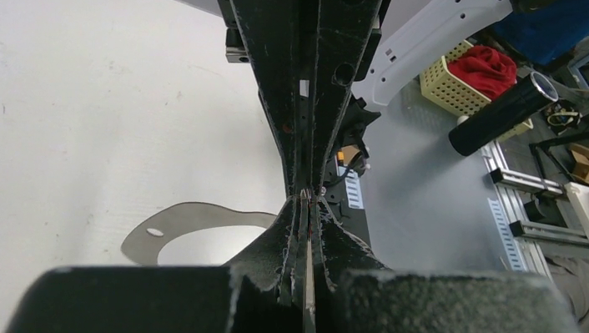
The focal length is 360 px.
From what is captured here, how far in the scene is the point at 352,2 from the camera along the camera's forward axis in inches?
4.62

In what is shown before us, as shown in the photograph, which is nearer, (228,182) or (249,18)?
(249,18)

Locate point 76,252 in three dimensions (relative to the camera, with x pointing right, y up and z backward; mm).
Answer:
(-221, -87, -379)

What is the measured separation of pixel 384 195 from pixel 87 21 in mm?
525

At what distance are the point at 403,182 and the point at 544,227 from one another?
0.370 m

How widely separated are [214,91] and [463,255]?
0.509 metres

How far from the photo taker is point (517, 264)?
0.686 m

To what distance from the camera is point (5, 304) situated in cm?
33.7

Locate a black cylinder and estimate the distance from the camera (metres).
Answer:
(501, 113), 0.689 metres

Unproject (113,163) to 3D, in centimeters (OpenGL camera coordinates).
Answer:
(-21.5, 0.3, -44.0)

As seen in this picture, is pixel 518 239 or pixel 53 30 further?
pixel 518 239

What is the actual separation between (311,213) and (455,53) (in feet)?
3.112

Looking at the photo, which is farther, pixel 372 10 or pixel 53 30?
pixel 53 30

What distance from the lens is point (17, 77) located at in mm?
440

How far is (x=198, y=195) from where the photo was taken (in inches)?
18.42

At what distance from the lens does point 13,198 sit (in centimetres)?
37.9

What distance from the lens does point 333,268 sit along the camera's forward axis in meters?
0.076

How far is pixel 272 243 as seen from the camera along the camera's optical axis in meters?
0.094
